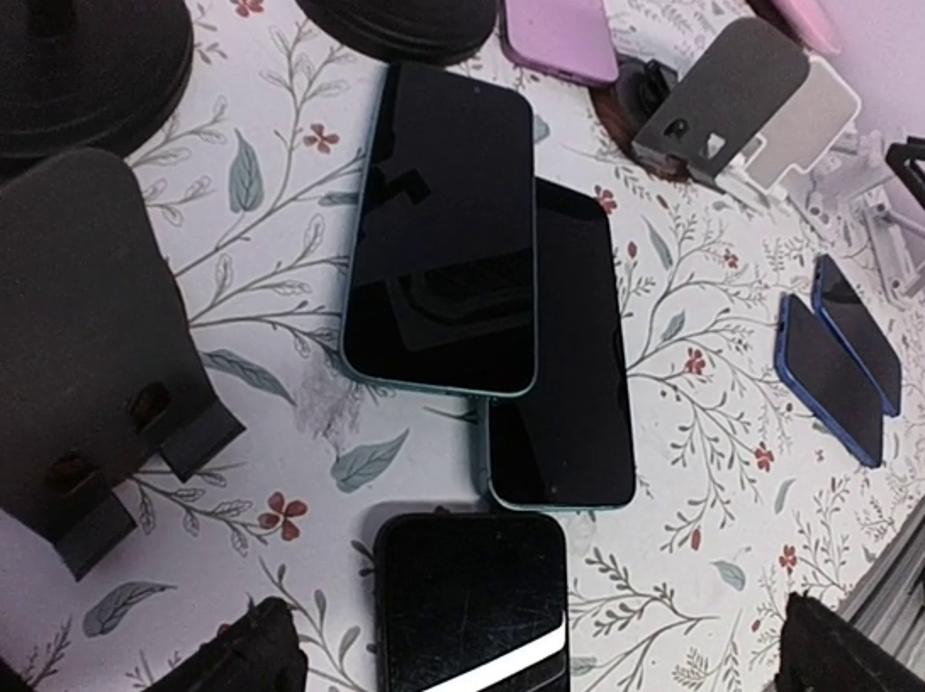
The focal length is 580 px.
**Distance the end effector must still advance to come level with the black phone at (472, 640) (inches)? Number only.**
2.1

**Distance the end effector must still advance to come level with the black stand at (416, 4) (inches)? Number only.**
8.5

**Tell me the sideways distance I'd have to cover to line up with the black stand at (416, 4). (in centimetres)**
5.8 left

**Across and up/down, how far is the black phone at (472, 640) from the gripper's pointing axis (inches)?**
0.9 left, 3.0 down

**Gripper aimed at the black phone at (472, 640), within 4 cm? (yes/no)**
No

